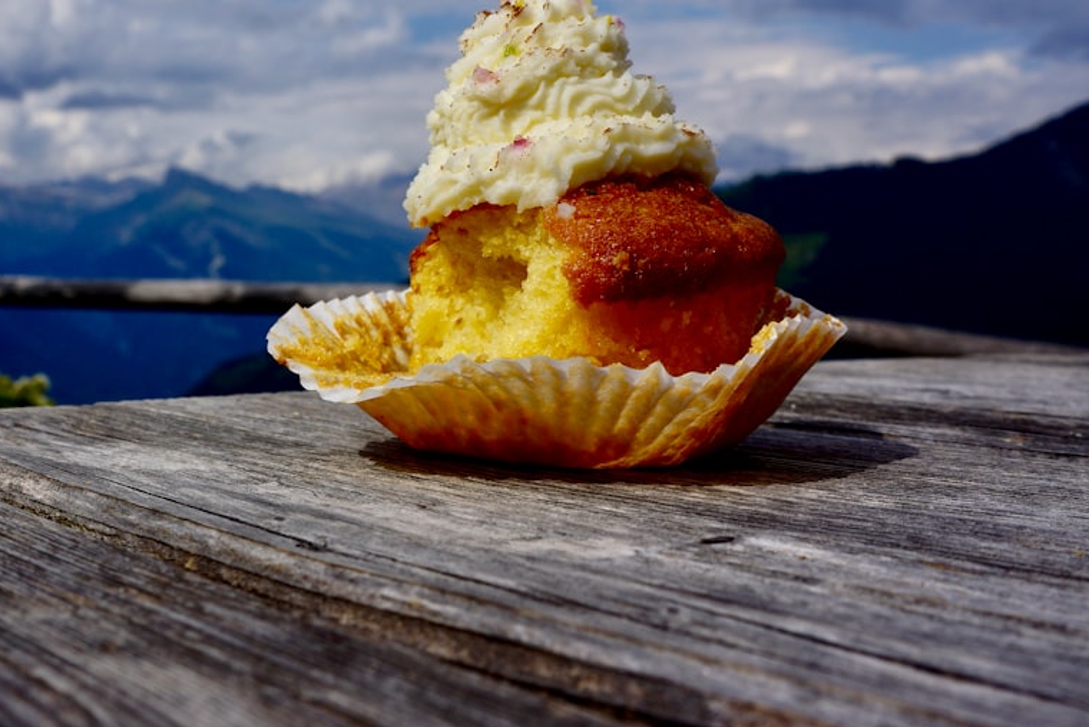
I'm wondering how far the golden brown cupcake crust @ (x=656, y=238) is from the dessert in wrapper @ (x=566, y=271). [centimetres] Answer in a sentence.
The distance of the dessert in wrapper @ (x=566, y=271) from the golden brown cupcake crust @ (x=656, y=238) is about 1.8 cm.

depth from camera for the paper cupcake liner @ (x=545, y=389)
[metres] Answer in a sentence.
From where the picture was taken, the paper cupcake liner @ (x=545, y=389) is about 0.263 m away.

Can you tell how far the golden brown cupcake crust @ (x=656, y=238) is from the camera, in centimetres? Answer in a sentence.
The camera is separated from the golden brown cupcake crust @ (x=656, y=238) by 27.7 cm.

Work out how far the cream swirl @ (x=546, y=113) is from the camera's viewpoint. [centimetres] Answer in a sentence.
The cream swirl @ (x=546, y=113) appears at a camera distance of 29.7 cm.

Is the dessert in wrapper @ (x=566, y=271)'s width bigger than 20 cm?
nope

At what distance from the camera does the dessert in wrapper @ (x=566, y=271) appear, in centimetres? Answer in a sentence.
The depth of the dessert in wrapper @ (x=566, y=271) is 27.9 cm.

